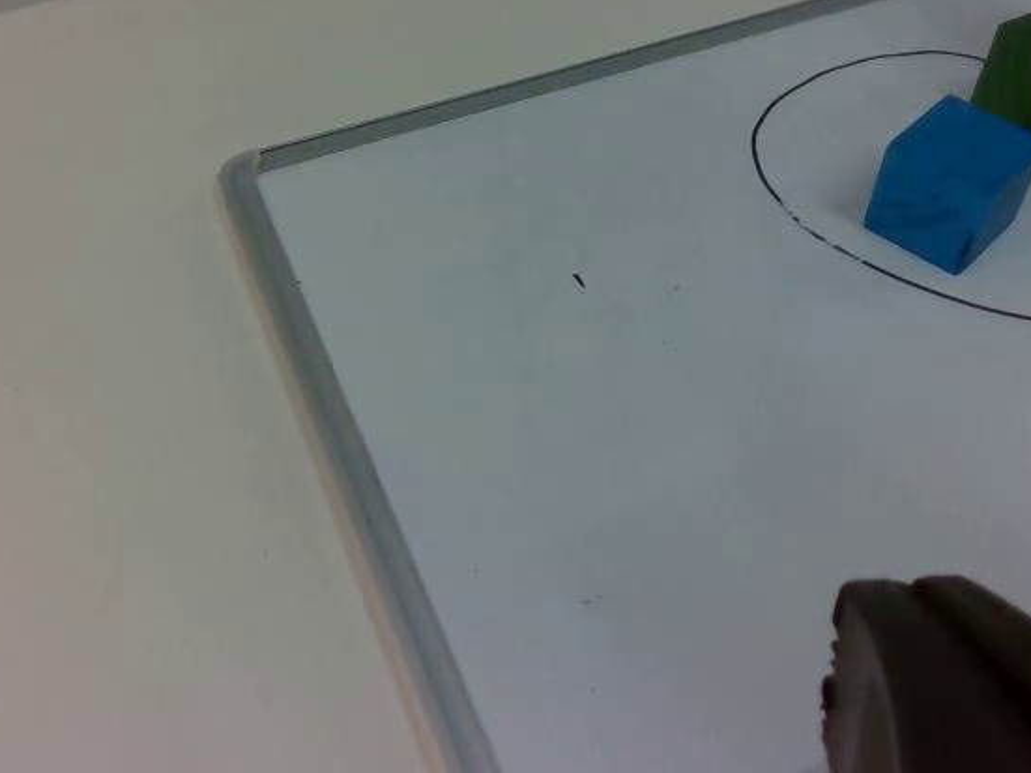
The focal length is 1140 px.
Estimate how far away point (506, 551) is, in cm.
43.4
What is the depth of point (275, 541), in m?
0.441
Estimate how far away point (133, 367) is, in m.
0.501
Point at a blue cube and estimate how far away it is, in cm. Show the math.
Pixel: (953, 178)
Edges: (916, 253), (986, 112)
Size in pixels = sqrt((986 - 916)^2 + (253 - 112)^2) = 157 px
Physical size ≈ 6.7 cm
Depth = focal length * physical size / size in pixels = 1140 * 6.7 / 157 = 48.6 cm
